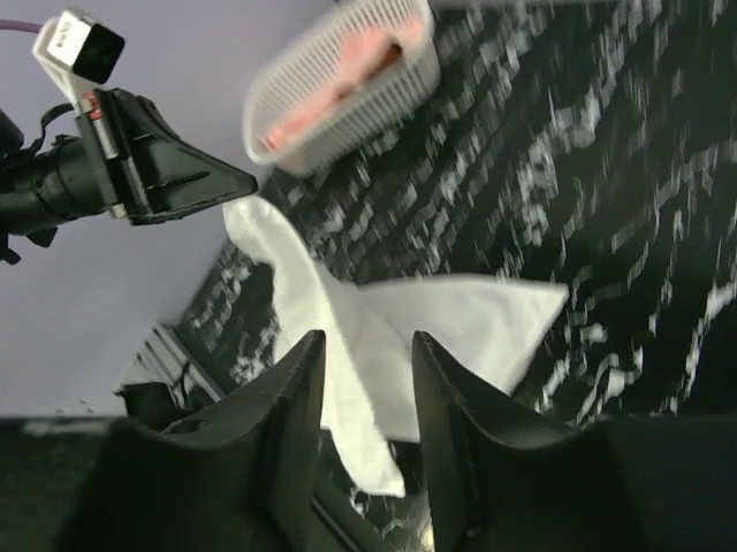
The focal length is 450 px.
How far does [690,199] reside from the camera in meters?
0.428

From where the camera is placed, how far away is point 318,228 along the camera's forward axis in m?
0.719

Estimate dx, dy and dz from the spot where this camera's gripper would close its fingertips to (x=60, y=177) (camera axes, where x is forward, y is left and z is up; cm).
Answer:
(17.5, 22.5, 9.5)

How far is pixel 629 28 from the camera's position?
0.539 m

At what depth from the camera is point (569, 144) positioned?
1.721ft

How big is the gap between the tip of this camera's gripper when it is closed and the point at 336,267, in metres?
0.516

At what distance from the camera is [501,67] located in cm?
63.2

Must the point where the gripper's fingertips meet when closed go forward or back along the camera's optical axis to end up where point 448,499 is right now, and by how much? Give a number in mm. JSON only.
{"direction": "back", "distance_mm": 64}

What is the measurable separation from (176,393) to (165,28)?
1.937 feet

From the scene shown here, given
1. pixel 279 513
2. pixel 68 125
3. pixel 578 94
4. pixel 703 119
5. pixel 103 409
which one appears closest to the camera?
pixel 279 513

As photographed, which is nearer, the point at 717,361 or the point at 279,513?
the point at 279,513

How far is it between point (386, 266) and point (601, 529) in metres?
0.575

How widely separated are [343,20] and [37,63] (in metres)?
0.461

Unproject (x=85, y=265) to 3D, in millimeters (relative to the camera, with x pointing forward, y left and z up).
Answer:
(752, 483, 27)

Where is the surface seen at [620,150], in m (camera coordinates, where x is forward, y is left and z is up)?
(0.487, -0.269, 0.143)

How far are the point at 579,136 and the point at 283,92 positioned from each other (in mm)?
554

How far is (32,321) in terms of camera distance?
73.1cm

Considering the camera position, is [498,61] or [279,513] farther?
[498,61]

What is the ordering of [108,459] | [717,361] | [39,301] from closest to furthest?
[108,459]
[717,361]
[39,301]

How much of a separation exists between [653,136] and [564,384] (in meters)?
0.280

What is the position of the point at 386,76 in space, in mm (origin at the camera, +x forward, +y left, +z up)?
(615, -18, 280)

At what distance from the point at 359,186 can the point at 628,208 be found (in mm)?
378

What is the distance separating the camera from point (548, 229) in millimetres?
499

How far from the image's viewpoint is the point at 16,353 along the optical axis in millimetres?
733

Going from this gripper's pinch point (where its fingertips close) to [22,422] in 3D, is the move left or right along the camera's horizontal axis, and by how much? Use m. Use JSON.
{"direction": "left", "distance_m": 0.025}

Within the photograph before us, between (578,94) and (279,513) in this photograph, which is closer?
(279,513)

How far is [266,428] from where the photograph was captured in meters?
0.073
